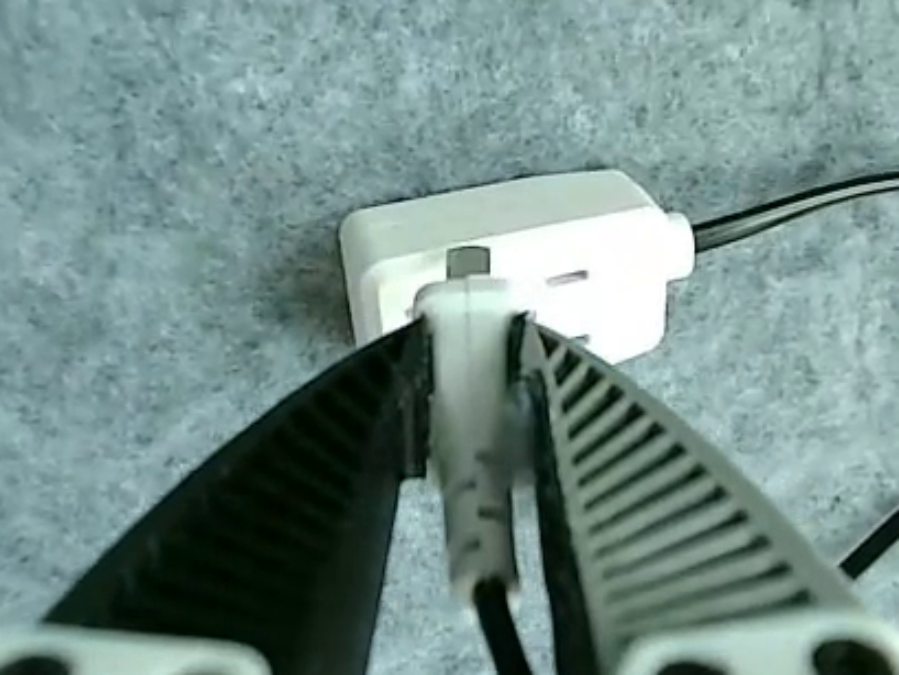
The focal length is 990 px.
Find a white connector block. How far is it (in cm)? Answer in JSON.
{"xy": [581, 245], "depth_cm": 15.0}
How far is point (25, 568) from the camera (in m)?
0.169
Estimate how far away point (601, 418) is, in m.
0.110
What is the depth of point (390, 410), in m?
0.114
